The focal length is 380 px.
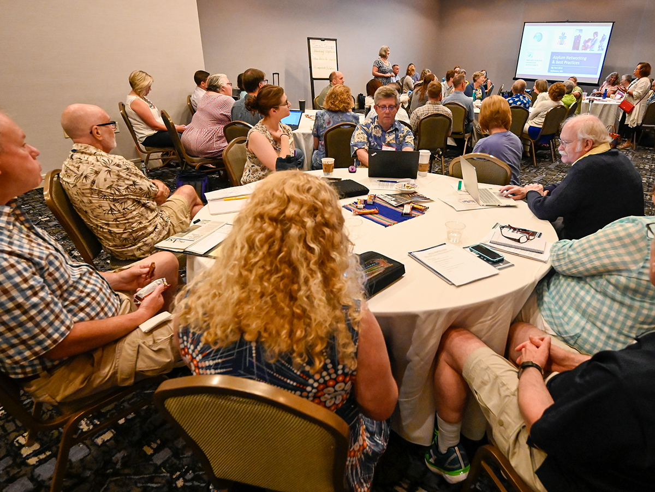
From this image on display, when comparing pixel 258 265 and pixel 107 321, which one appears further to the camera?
pixel 107 321

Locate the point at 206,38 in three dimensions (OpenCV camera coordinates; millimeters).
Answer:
(-2207, -3834, 7179)

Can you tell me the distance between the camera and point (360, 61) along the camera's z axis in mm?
10068

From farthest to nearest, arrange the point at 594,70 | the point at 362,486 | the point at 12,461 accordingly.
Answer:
1. the point at 594,70
2. the point at 12,461
3. the point at 362,486

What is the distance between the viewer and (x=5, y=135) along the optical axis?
1.27 meters

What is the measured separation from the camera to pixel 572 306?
133 centimetres

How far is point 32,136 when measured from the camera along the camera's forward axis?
469cm

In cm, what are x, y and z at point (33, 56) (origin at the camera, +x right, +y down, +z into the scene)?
(-326, -213, 453)

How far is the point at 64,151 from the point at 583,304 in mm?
5726

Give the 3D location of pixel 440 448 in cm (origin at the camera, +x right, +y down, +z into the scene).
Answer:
(45, 79, 142)

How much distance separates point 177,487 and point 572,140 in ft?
8.06

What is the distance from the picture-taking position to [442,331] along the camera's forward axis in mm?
1244

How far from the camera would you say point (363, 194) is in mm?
2159

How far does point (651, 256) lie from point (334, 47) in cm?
892

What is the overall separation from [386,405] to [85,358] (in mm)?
1010

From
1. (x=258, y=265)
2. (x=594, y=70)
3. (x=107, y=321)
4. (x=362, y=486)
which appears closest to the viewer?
(x=258, y=265)

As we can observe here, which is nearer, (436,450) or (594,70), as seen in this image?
(436,450)

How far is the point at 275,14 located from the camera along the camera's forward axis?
7994 millimetres

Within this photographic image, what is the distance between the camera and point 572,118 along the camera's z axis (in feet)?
6.42

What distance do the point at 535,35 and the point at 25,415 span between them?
14.2m

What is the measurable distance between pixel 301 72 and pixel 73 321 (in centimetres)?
862

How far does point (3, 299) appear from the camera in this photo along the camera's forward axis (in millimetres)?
1100

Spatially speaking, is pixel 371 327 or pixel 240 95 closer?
pixel 371 327
